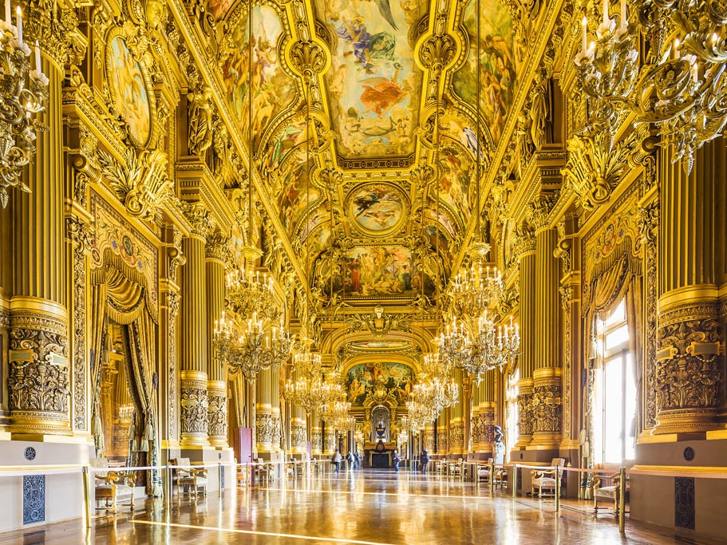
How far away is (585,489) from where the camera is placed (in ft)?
40.9

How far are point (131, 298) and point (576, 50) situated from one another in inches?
366

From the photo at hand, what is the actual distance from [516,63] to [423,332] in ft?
68.9

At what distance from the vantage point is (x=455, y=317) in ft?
41.5

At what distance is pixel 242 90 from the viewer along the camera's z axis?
17988mm

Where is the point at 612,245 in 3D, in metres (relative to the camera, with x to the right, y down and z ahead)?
(4.23, -0.46, 11.50)

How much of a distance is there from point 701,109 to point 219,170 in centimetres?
1390

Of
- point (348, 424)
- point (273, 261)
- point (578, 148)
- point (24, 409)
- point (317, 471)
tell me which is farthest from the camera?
point (348, 424)

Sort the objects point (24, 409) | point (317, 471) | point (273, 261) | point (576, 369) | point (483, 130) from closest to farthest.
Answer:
1. point (24, 409)
2. point (576, 369)
3. point (483, 130)
4. point (273, 261)
5. point (317, 471)

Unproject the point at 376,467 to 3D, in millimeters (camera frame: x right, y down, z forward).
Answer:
(1056, 16224, 55895)

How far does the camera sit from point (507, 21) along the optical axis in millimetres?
15680

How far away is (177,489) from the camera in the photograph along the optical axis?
44.4ft

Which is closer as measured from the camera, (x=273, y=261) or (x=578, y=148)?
(x=578, y=148)

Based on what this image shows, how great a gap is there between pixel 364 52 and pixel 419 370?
20576 millimetres

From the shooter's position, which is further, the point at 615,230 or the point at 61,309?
the point at 615,230

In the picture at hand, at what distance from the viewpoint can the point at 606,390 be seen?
12.3 m

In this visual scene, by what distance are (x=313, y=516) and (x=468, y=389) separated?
22.0m

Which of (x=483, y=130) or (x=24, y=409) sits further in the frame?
(x=483, y=130)

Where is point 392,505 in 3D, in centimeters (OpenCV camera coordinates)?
(49, 396, 1144)

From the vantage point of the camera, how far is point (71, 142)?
944cm

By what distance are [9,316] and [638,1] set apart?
7.52 meters

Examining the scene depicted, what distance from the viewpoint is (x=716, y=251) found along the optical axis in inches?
297

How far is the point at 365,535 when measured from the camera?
743 centimetres
